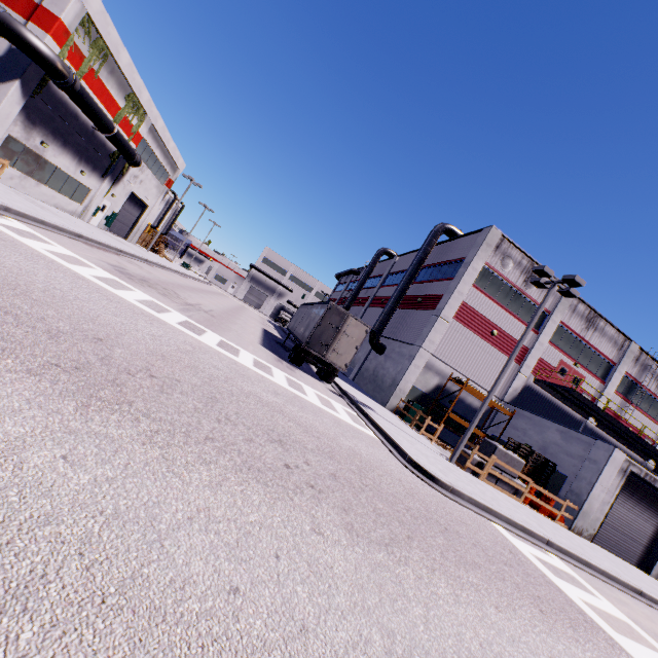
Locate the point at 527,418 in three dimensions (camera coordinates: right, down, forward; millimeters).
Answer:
(13445, 6080, 22234)

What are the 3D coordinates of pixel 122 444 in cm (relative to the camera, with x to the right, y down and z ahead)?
(-209, 117, 334)

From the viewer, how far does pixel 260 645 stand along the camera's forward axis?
220cm

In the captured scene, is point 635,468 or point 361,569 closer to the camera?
point 361,569

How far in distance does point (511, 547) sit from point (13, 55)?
2815cm

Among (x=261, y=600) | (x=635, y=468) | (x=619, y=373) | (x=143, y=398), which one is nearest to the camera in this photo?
(x=261, y=600)

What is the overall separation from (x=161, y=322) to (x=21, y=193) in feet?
52.9

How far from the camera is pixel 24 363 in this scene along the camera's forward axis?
12.1 ft

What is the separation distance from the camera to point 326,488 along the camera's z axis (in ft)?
17.0

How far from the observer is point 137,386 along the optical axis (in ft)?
15.6

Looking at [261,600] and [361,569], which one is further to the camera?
[361,569]

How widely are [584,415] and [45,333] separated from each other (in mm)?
33651

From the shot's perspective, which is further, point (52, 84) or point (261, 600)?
point (52, 84)

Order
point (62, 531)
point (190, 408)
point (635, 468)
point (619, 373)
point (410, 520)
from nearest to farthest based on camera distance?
point (62, 531) → point (190, 408) → point (410, 520) → point (635, 468) → point (619, 373)

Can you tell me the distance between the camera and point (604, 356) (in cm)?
2667

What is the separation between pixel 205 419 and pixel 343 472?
292 cm

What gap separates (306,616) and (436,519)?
5.20 m

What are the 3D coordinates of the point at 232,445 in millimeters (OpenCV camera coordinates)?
(-1382, 1678, 4730)

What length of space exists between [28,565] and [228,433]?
320 cm

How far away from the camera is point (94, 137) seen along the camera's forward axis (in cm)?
2289

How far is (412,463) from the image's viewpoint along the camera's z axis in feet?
33.8

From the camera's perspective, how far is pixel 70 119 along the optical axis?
66.4 ft

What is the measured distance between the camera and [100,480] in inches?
108
